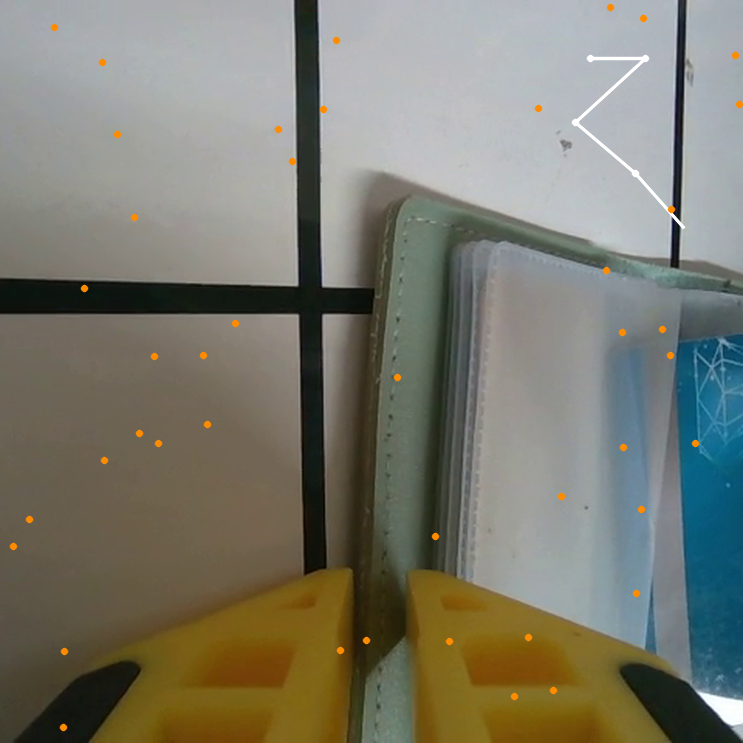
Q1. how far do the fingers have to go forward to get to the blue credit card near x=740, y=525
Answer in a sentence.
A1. The blue credit card near x=740, y=525 is 3.8 cm ahead.

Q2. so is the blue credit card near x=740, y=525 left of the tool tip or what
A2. nope

